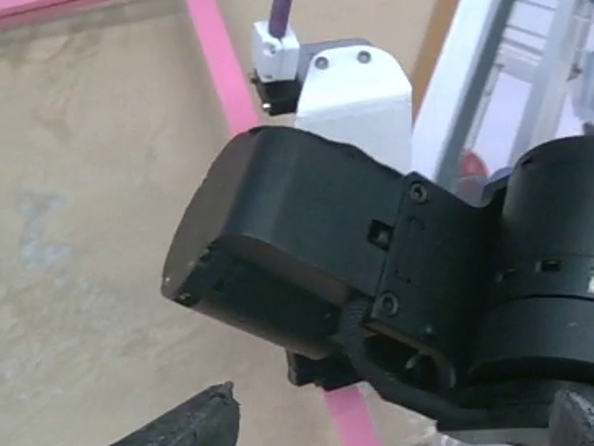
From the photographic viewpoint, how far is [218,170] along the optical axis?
0.217 meters

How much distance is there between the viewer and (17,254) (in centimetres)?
50.5

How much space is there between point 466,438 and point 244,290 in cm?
7.9

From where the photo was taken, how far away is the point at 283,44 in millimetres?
310

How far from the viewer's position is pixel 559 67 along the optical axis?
591 millimetres

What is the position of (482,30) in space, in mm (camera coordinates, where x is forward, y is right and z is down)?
(602, 161, -167)

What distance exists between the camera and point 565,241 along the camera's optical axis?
17.4cm

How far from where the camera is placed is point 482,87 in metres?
0.578

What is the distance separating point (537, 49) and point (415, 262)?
46.1cm

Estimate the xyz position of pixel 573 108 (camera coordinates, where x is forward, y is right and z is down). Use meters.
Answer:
(0.574, 0.235, -0.099)

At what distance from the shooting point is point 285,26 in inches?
12.33

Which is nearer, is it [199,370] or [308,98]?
[308,98]

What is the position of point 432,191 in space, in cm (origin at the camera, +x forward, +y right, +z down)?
(21.4, 4.2, -1.0)

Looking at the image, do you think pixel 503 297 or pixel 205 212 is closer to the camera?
pixel 503 297

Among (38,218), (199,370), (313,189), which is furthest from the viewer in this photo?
(38,218)

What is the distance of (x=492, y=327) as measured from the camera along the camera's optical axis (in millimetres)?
180

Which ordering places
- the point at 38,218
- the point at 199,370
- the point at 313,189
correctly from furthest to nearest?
the point at 38,218 > the point at 199,370 > the point at 313,189

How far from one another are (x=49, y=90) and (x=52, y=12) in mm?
65

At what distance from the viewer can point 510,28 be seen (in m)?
0.605

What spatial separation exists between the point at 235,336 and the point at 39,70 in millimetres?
247

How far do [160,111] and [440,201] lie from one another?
37.6 centimetres

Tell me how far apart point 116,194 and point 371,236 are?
0.353m

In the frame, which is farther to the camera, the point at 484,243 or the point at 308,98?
the point at 308,98
